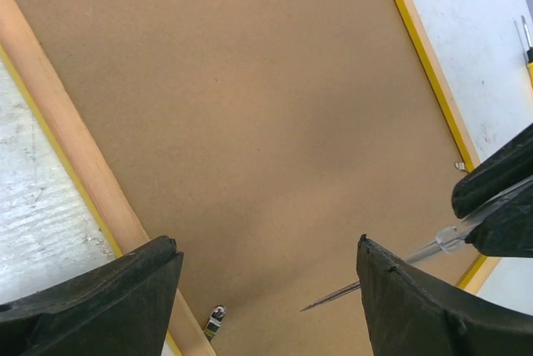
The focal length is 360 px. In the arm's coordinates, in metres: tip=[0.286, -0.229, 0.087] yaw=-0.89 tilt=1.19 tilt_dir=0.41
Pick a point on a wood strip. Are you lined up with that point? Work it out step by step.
Wood strip: pixel (0, 22)
Going straight down, the gripper lands at: (203, 254)
Error right in the picture: about -0.109 m
Error up in the picture: about 0.102 m
Picture right, in the arm's axes = (cos(yaw), sin(yaw)) = (cos(-0.89), sin(-0.89)) = (0.629, -0.777)
Picture up, in the arm's axes = (-sin(yaw), cos(yaw)) = (0.777, 0.629)
Move = error right * picture right + error up * picture up = -0.109 * (0.629, -0.777) + 0.102 * (0.777, 0.629) = (0.011, 0.149) m
Target = tip + move = (0.286, -0.229) + (0.011, 0.149) = (0.297, -0.080) m
Distance to move = sqrt(0.011^2 + 0.149^2) = 0.149 m
Lined up (within 0.02 m)? 0.149 >= 0.02, so no
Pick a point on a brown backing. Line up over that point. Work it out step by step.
Brown backing: pixel (257, 104)
Going straight down, the gripper lands at: (203, 254)
Error right in the picture: about 0.030 m
Error up in the picture: about 0.101 m
Picture right, in the arm's axes = (cos(yaw), sin(yaw)) = (cos(-0.89), sin(-0.89)) = (0.629, -0.777)
Picture up, in the arm's axes = (-sin(yaw), cos(yaw)) = (0.777, 0.629)
Move = error right * picture right + error up * picture up = 0.030 * (0.629, -0.777) + 0.101 * (0.777, 0.629) = (0.097, 0.040) m
Target = tip + move = (0.286, -0.229) + (0.097, 0.040) = (0.383, -0.189) m
Distance to move = sqrt(0.097^2 + 0.040^2) = 0.105 m
Already lined up (within 0.02 m)? 0.105 >= 0.02, so no
